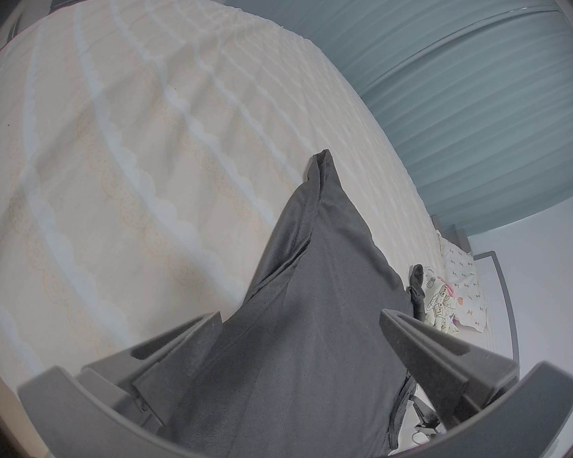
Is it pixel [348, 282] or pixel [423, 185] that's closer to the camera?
pixel [348, 282]
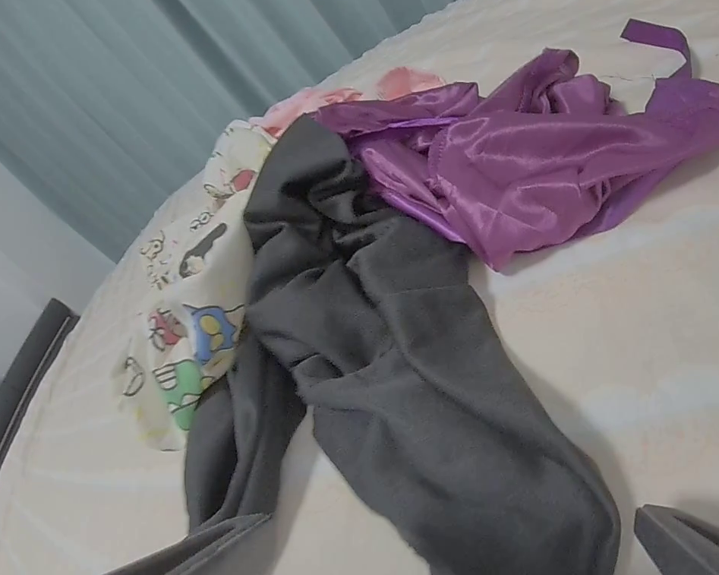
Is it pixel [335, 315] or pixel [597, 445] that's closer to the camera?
pixel [597, 445]
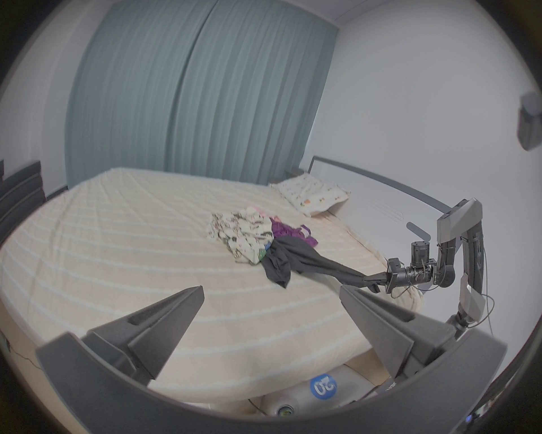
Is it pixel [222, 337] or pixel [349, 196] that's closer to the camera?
pixel [222, 337]
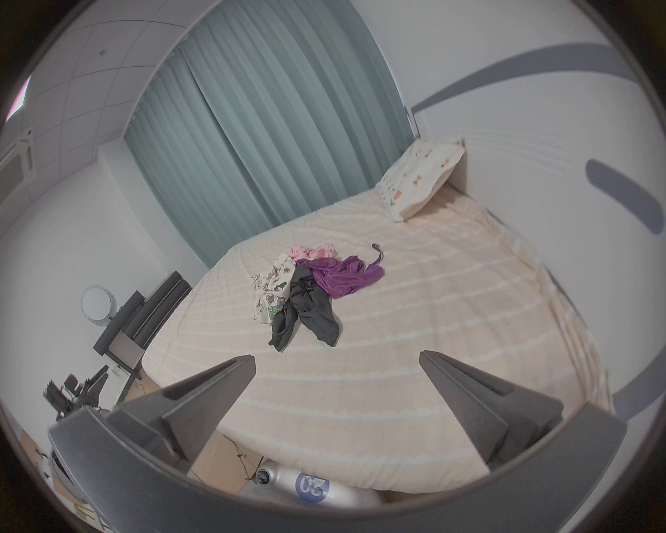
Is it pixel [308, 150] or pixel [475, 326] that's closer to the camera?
pixel [475, 326]
